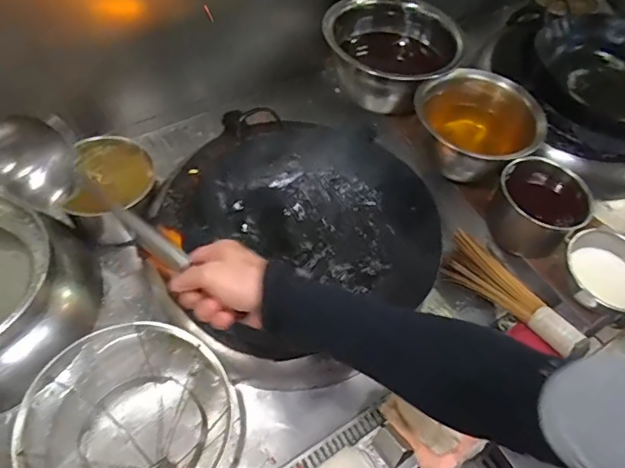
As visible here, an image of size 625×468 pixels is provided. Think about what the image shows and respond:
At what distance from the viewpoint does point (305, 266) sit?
2.909 feet

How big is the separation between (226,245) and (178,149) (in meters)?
0.651

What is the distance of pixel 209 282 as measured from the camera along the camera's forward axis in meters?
0.482

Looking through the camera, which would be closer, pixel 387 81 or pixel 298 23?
pixel 387 81

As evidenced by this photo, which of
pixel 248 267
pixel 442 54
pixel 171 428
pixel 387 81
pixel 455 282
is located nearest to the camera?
pixel 248 267

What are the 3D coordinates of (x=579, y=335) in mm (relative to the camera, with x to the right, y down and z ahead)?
(418, 160, 749)

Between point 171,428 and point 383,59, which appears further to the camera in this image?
point 383,59

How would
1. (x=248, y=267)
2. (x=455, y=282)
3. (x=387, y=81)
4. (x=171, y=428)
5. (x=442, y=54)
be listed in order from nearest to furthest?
(x=248, y=267) < (x=171, y=428) < (x=455, y=282) < (x=387, y=81) < (x=442, y=54)

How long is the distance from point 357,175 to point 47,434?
66.4cm

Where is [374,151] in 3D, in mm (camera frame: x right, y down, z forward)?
(117, -156, 918)

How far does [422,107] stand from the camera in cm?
91.7

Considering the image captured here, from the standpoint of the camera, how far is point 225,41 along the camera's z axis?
124.2cm

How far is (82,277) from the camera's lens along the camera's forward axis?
896 millimetres

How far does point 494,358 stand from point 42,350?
754 mm

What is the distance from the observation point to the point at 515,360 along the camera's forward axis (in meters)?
0.430

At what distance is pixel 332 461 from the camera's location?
2.257 feet

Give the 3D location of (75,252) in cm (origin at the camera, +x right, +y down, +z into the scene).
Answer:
(-42.7, 3.4, 91.2)

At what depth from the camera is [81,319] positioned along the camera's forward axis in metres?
0.882

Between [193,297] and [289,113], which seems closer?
[193,297]

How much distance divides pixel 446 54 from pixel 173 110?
25.79 inches

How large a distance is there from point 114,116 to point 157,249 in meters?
0.711

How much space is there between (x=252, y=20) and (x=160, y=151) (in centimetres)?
40.6

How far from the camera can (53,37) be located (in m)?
1.095
